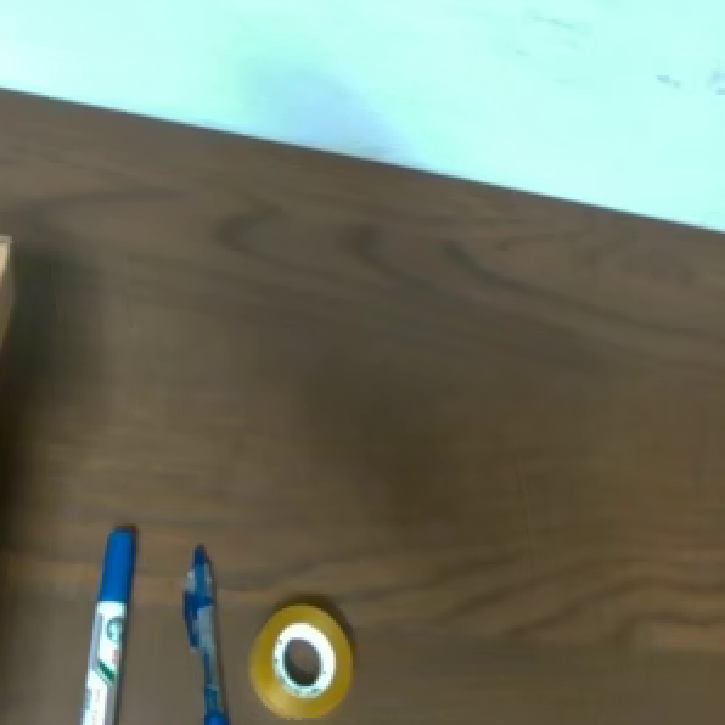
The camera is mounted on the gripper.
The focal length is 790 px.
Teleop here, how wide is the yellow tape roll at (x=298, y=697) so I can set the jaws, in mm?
54 mm
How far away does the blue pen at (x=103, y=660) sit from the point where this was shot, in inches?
Roughly 15.8 in from the viewpoint.
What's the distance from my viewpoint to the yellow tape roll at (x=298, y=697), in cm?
41.4 cm, roughly.
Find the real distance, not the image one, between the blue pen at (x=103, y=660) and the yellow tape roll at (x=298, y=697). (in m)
About 0.102 m apart.
